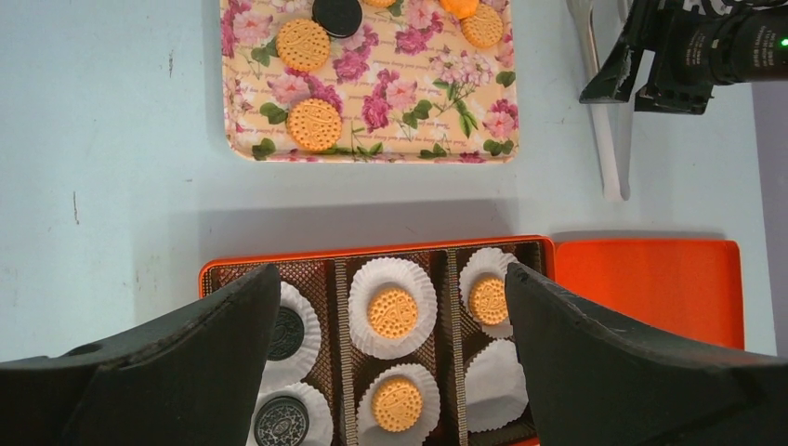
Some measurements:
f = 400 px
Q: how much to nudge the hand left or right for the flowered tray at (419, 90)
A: right 2.6 cm
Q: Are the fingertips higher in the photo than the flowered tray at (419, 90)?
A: no
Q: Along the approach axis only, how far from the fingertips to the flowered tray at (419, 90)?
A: 28.6 cm
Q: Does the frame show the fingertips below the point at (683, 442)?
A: no
